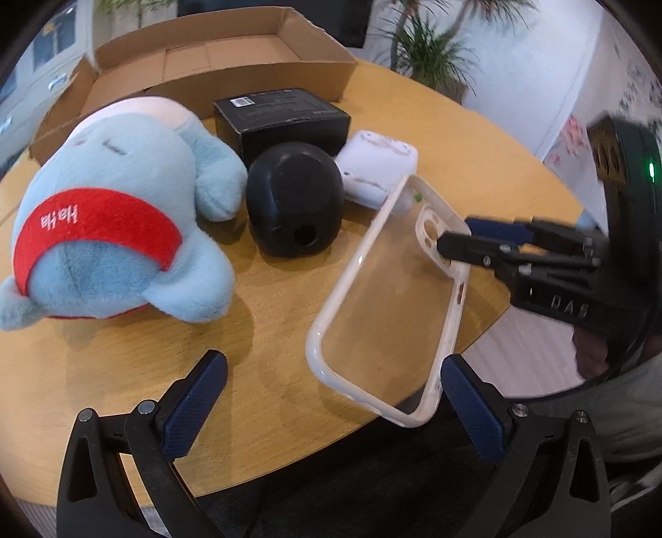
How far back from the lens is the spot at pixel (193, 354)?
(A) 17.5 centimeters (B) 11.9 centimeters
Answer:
B
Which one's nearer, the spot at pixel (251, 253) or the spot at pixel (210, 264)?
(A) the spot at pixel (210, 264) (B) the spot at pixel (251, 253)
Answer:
A
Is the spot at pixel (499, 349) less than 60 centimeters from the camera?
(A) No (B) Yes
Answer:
A
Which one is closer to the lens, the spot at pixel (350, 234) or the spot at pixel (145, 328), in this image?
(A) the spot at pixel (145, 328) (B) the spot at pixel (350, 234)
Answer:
A
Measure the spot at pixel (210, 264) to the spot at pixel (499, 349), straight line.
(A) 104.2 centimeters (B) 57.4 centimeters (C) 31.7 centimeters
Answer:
A
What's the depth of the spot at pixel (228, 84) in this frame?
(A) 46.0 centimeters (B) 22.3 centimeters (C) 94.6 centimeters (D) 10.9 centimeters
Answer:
B
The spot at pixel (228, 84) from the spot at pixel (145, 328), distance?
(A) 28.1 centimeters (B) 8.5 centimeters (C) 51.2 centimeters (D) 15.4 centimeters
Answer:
A
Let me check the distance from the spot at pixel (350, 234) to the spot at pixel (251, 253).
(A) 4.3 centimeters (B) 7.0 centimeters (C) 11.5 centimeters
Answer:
B
